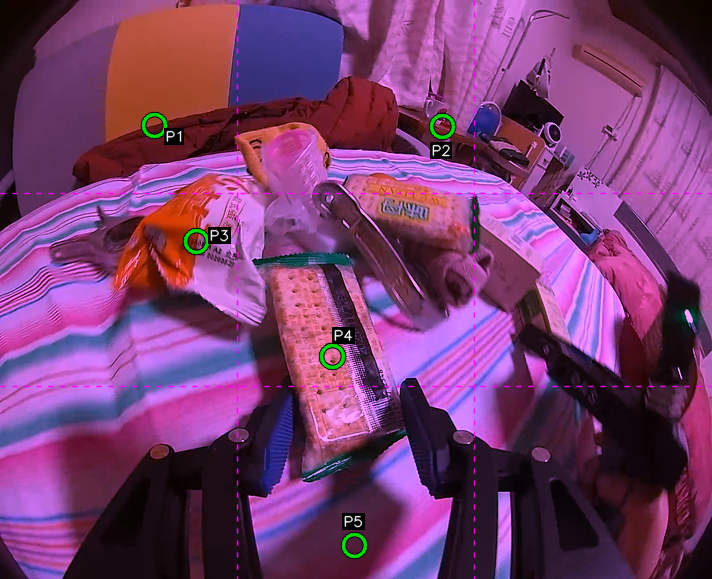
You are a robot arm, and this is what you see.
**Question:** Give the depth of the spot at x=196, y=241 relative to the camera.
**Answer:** 0.103 m

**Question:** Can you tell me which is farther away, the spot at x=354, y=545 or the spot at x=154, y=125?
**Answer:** The spot at x=154, y=125

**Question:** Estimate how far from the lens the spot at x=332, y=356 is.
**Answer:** 0.111 m

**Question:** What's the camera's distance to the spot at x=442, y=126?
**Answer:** 0.831 m

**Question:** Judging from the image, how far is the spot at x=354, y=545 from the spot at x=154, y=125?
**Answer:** 0.886 m

